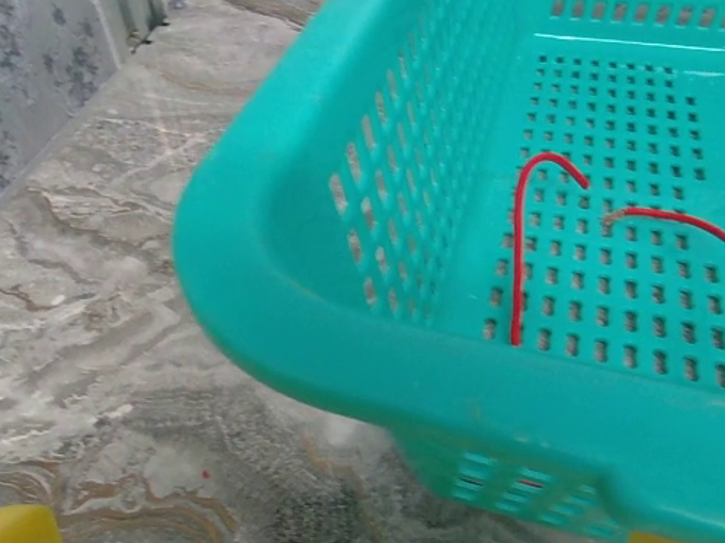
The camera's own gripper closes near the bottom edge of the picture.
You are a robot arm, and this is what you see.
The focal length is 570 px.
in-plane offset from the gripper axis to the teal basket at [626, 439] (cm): right: 3.4, then up: 3.0
